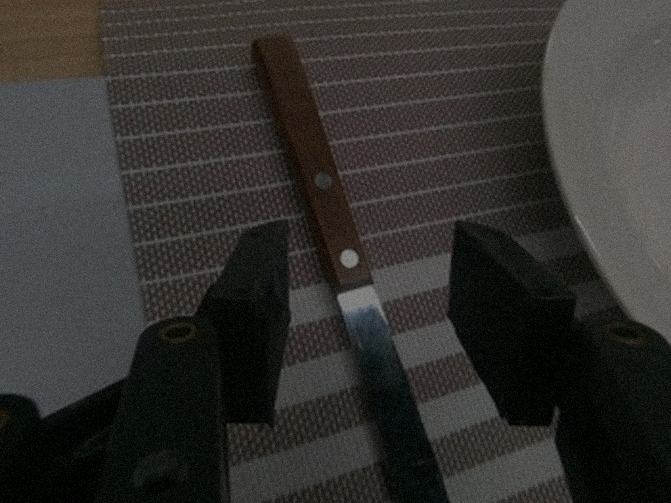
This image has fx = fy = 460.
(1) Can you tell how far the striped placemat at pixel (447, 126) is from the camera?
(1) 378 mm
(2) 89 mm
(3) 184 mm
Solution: 3
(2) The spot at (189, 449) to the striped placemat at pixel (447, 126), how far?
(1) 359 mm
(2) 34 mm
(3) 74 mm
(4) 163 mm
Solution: 4
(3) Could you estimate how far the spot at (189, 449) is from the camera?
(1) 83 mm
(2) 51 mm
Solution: 2
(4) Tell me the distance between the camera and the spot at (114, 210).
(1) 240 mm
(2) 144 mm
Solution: 2
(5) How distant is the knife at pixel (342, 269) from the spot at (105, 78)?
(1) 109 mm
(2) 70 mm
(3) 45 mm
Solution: 1
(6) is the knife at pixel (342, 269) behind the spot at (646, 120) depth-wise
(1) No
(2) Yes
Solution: 1
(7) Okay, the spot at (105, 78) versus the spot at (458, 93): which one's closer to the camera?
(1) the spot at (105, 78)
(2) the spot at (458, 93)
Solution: 1
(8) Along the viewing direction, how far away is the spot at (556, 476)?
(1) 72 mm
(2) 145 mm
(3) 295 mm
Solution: 2
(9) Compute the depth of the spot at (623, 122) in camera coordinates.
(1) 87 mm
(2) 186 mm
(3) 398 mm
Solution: 2
